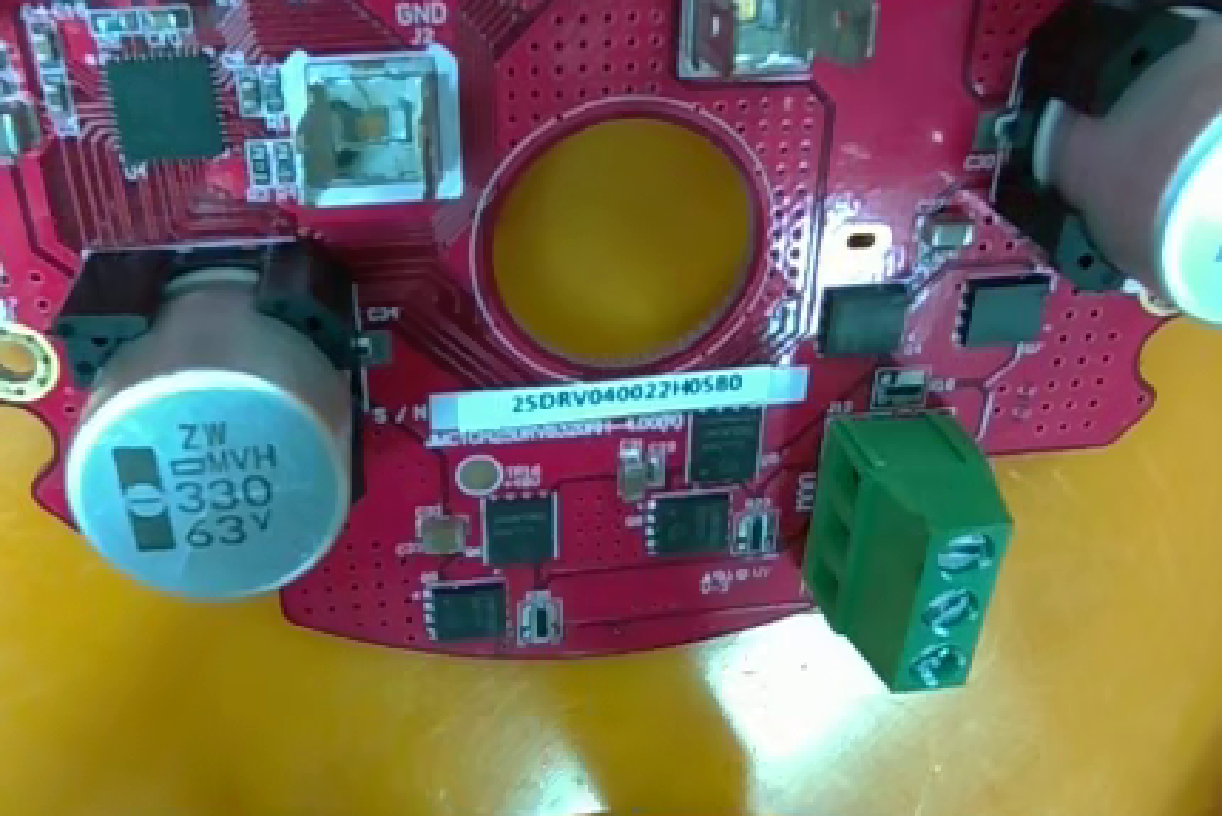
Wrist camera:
Input: I'd like to know the width of the capacitor seen at (220, 447). (in inches) Format: JSON
Output: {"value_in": 0.6}
Input: Depth of the white strip label seen at (575, 402) from the viewer in inches? Format: JSON
Output: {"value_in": 3.2}
Input: Give an estimate of the distance between the capacitor seen at (220, 447) and the white strip label seen at (575, 402). (in inches) Format: JSON
Output: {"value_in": 1.2}
Input: How far away from the viewer does the capacitor seen at (220, 447) sit in inches? Format: JSON
Output: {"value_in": 2.4}
